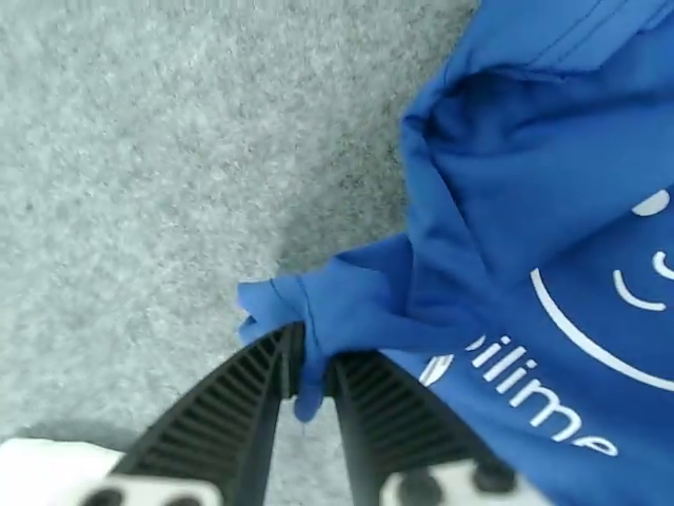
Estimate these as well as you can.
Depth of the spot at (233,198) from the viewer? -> It's roughly 8.5 in from the lens.
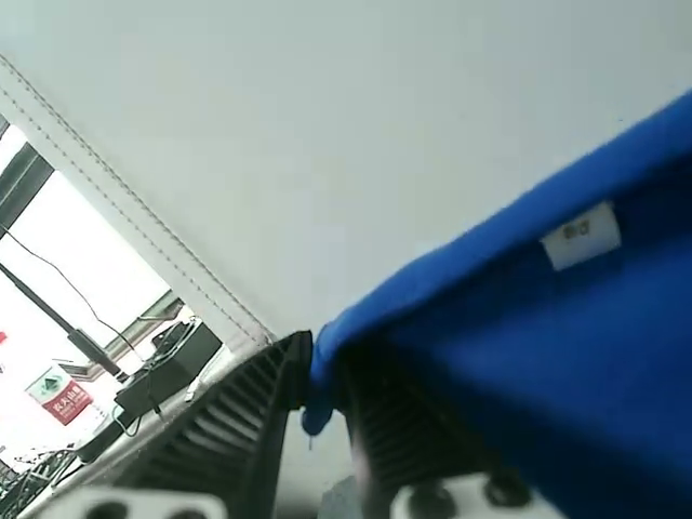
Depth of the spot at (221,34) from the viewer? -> It's roughly 21.0 in from the lens.
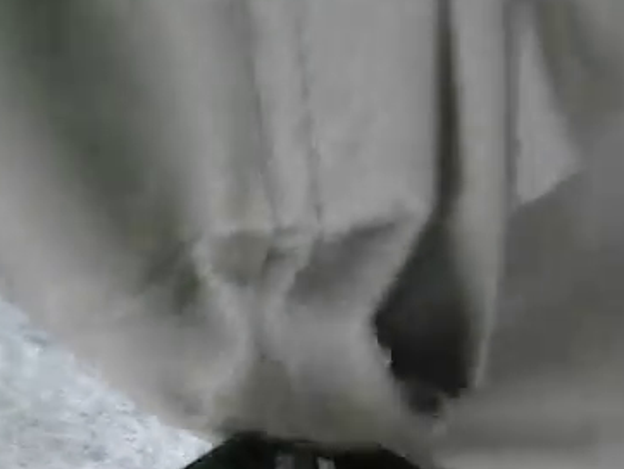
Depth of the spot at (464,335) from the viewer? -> It's roughly 4.0 in from the lens.
